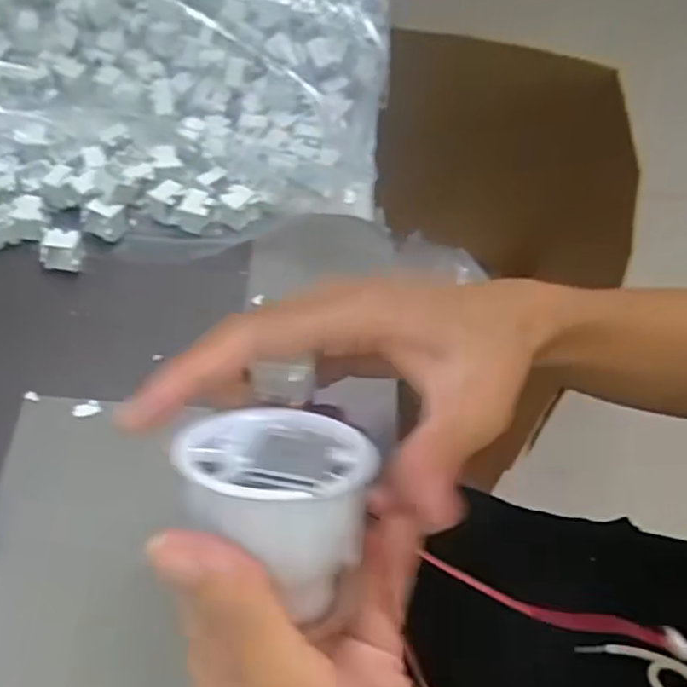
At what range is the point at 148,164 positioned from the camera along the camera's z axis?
420 millimetres

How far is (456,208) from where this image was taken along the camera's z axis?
1.307 m

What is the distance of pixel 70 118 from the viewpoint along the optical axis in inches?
17.01

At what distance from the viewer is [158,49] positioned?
47.0 cm

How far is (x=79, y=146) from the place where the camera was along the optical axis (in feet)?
1.407

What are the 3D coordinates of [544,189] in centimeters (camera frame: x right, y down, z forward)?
(37.3, -28.7, 131.8)

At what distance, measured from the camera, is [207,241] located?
40.8cm

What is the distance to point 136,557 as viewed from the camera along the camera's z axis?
0.914 feet

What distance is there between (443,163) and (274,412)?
105.3 centimetres

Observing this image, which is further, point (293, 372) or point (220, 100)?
point (220, 100)

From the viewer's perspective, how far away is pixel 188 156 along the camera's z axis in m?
0.429

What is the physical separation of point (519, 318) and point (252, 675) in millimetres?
173

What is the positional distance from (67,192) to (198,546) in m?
0.317

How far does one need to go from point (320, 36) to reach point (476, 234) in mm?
947

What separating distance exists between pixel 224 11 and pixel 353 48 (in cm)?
8.9

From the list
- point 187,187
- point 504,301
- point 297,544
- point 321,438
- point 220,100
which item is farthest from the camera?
point 220,100

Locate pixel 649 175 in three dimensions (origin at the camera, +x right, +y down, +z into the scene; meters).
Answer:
(0.680, -0.374, 1.591)

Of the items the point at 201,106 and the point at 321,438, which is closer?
the point at 321,438

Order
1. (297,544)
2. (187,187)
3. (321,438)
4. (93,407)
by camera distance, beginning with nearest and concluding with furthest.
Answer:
(297,544) → (321,438) → (93,407) → (187,187)

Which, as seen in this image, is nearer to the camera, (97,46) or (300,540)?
(300,540)

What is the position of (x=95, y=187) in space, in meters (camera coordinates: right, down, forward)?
(-0.150, -0.093, 0.395)

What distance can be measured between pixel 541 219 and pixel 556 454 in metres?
0.861

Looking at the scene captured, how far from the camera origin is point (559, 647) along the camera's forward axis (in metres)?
0.455
